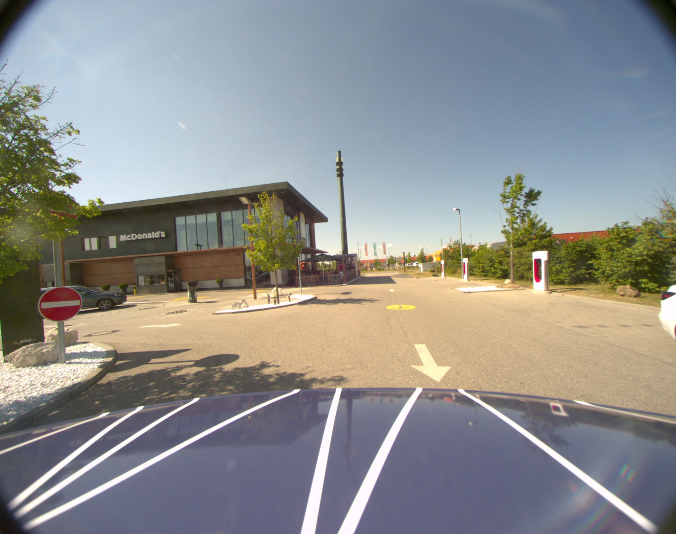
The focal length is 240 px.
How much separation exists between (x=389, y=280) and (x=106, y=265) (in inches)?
1222

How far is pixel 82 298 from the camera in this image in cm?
1376

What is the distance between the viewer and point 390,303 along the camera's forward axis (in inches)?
412

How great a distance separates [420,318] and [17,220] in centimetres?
803

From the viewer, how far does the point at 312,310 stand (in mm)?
9328

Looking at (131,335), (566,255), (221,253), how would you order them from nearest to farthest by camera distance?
(131,335) < (566,255) < (221,253)

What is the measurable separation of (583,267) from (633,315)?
21.0 feet

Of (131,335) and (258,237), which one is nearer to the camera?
(131,335)

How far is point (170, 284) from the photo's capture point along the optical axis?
81.2 ft

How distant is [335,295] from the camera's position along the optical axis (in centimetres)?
1408

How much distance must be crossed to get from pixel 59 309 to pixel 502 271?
22.4 m

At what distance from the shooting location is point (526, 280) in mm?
16472

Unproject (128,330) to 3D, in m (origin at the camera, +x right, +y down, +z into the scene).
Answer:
(-7.30, 2.10, 8.21)

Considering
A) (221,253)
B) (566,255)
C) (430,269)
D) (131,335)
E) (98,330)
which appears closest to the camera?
(131,335)

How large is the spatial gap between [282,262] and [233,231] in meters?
15.7

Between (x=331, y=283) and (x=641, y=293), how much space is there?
18.4 m

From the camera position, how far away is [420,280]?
25.4 meters

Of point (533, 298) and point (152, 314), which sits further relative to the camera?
point (152, 314)

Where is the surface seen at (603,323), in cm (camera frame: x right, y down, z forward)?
(660, 134, 592)

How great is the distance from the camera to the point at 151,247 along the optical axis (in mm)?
25074

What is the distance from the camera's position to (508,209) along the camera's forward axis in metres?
12.6

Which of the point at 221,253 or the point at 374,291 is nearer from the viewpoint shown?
the point at 374,291

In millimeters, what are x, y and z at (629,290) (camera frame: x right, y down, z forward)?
(9735, 707, 7964)
